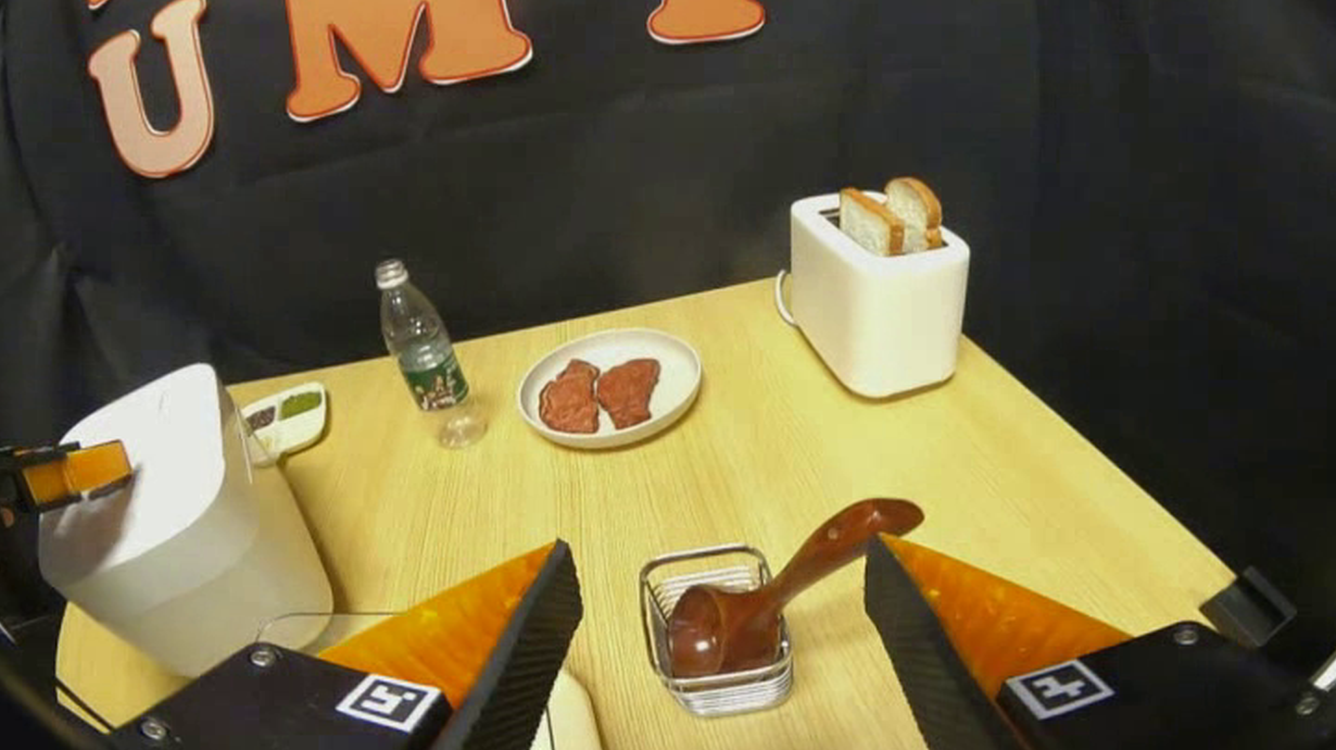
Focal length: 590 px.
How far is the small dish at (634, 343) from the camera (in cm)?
63.8
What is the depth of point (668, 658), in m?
0.258
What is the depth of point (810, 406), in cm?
55.0
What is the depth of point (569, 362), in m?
0.666
